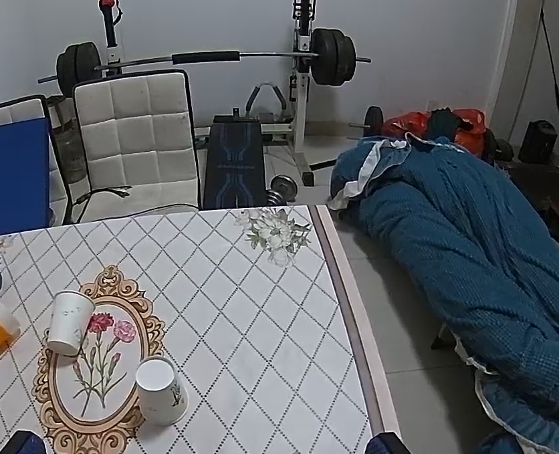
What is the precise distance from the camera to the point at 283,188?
6.820 feet

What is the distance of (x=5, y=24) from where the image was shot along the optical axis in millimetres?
1479

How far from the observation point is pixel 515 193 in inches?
66.65

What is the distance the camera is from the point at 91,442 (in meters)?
0.485

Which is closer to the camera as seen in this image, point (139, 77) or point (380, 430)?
point (380, 430)

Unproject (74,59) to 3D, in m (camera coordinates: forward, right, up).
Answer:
(1.663, -0.904, 0.851)

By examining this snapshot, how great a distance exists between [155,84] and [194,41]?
1.088 m

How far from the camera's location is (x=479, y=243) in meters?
1.538

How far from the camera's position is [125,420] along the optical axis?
52.1cm

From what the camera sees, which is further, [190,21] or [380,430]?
[190,21]

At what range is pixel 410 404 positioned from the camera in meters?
1.396

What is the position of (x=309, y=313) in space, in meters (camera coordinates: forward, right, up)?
(0.711, 0.054, -0.151)

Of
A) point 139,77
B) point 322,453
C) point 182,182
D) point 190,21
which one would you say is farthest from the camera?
point 190,21

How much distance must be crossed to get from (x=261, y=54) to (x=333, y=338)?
74.03 inches

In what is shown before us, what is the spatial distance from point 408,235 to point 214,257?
111.4 cm

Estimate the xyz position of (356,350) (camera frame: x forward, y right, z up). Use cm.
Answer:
(66.2, 13.3, -20.1)

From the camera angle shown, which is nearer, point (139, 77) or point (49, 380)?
point (49, 380)

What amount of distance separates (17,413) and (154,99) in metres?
0.976

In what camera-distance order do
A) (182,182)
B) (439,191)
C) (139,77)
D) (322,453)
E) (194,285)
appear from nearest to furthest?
(322,453) → (194,285) → (139,77) → (182,182) → (439,191)

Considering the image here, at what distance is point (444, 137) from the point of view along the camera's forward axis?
2.319 m

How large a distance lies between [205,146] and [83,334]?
71.96 inches

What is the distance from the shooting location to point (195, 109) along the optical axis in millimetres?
2375

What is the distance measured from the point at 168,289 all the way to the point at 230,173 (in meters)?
1.369
